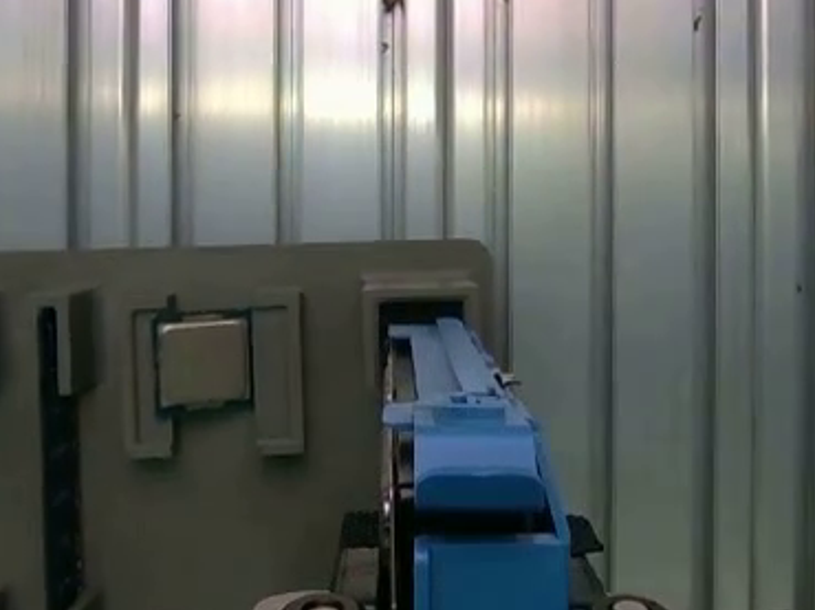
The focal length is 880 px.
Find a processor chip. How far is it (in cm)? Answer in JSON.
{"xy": [208, 366], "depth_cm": 31.6}
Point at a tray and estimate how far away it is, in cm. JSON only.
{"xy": [302, 560], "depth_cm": 32.5}
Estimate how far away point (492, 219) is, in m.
0.34
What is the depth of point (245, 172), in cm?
33.4
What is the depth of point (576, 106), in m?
0.34
